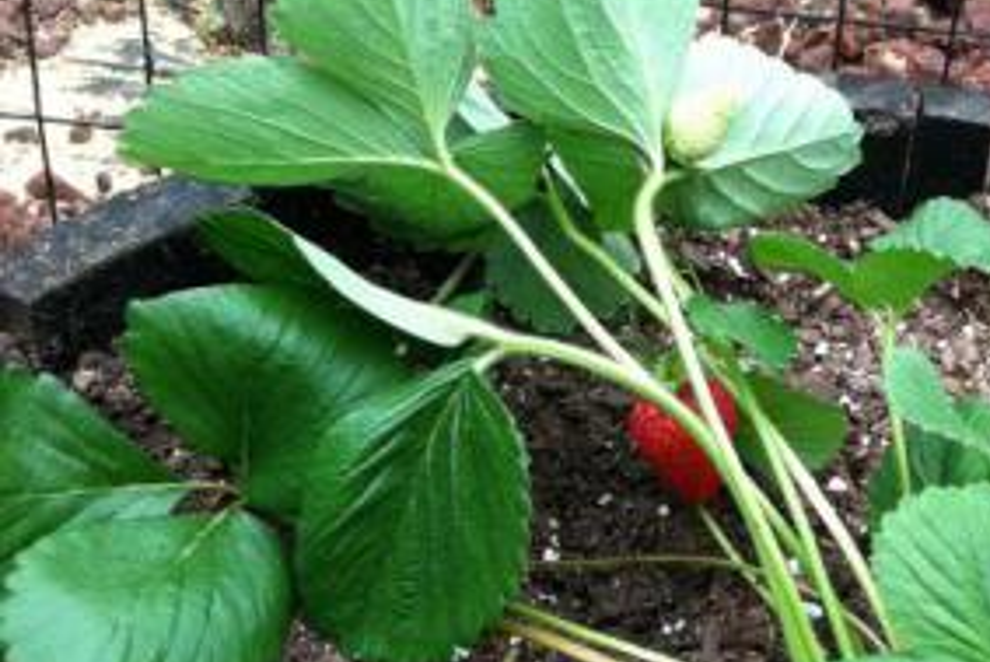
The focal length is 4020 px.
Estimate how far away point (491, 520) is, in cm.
115.6
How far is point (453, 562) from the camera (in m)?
1.161
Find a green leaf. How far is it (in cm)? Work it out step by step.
Location: (320, 145)
Edges: (134, 106), (529, 187)
Size in pixels = √((529 − 134)² + (187 − 106)²) = 403 px
Real size ≈ 11.7 cm
Distance from the camera = focal length × real size ÷ size in pixels = 4020 × 11.7 ÷ 403 = 116.7 cm
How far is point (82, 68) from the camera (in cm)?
155.3
